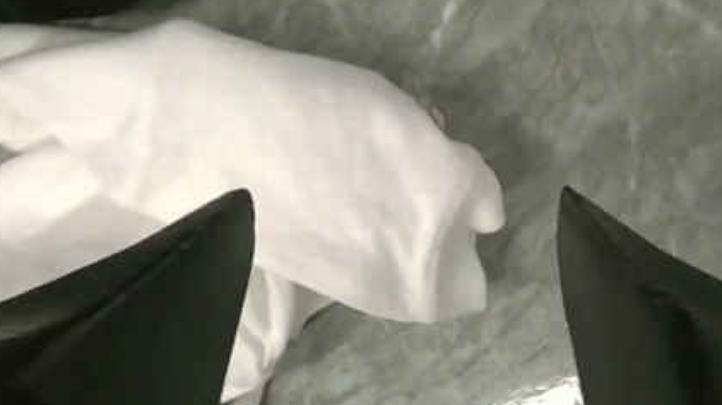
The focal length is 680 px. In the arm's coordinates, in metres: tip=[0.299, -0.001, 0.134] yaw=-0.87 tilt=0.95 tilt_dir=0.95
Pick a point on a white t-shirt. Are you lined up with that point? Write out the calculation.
White t-shirt: at (259, 149)
Where the gripper would land if lowered vertically: (500, 186)
Error right in the picture ≈ -0.078 m
Error up in the picture ≈ 0.013 m
Picture right, in the arm's axes = (cos(yaw), sin(yaw)) = (cos(-0.87), sin(-0.87)) = (0.645, -0.764)
Picture up, in the arm's axes = (-sin(yaw), cos(yaw)) = (0.764, 0.645)
Move = error right · picture right + error up · picture up = -0.078 · (0.645, -0.764) + 0.013 · (0.764, 0.645) = (-0.040, 0.068) m
New position = tip + move = (0.299, -0.001) + (-0.040, 0.068) = (0.259, 0.067) m
Length of the move = √((-0.040)² + 0.068²) = 0.079 m
Lined up (within 0.02 m)? 0.079 ≥ 0.02, so no
